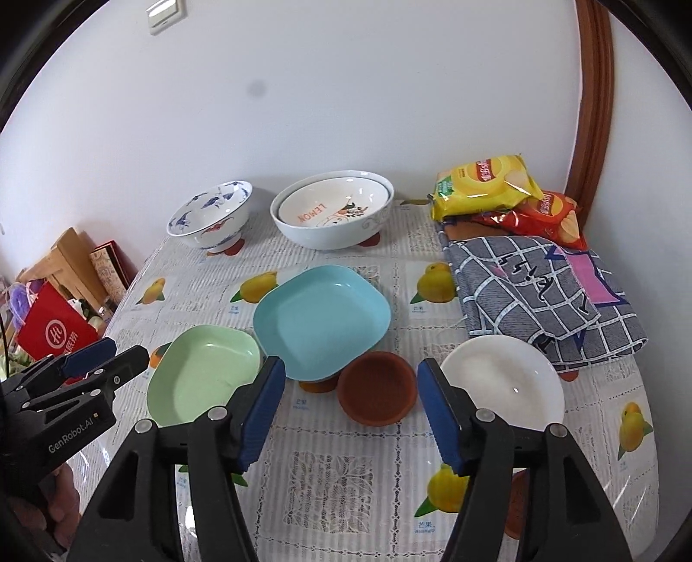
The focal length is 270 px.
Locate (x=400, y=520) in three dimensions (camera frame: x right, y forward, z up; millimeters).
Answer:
(42, 165, -194)

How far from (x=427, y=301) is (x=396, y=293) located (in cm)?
4.0

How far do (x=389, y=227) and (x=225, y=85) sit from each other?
41.5 cm

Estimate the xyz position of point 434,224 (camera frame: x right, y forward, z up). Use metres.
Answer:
(0.141, 0.429, 0.121)

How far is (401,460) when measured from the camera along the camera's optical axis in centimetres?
20.5

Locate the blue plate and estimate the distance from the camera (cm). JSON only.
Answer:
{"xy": [322, 320], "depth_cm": 31.5}

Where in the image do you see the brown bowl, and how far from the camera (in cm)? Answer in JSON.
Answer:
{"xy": [377, 388], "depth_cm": 23.6}

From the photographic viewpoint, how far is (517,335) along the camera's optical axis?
20.7 cm

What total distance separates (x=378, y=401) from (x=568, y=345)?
0.229 m

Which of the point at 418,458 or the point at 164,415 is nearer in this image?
the point at 418,458

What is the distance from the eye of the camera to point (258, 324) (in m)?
0.300

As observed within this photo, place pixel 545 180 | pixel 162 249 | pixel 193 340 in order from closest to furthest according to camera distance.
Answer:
pixel 193 340 < pixel 545 180 < pixel 162 249

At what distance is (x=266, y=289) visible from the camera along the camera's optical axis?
359 mm

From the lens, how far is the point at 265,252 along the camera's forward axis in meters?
0.429

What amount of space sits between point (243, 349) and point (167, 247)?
0.412 metres

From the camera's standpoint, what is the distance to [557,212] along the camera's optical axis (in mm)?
315

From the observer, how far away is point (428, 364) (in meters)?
0.103

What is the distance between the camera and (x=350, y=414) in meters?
0.215

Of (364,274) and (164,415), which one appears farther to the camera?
(364,274)
